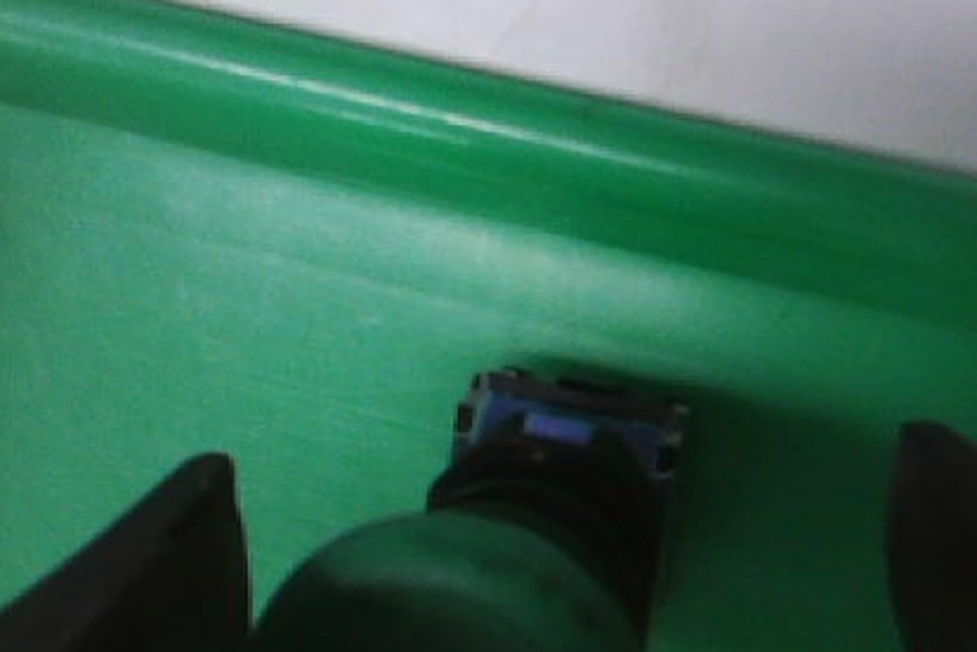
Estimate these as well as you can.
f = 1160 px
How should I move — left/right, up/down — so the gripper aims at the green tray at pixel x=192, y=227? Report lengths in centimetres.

6.1 left; 0.3 up

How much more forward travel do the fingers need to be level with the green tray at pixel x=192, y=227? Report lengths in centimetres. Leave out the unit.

7.4

